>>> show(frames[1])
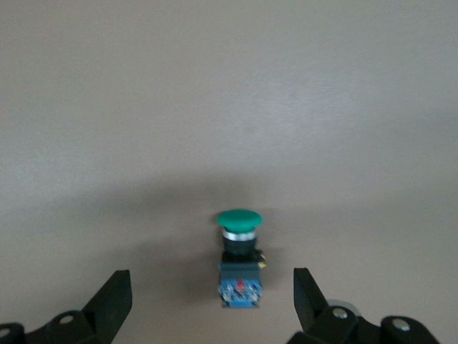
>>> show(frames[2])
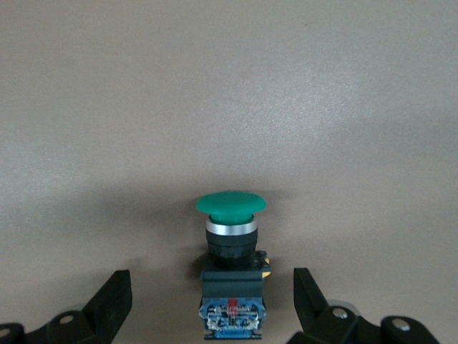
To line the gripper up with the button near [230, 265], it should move 1.1 cm to the right and 1.0 cm up.
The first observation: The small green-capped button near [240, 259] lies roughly 7.4 cm from the fingertips.
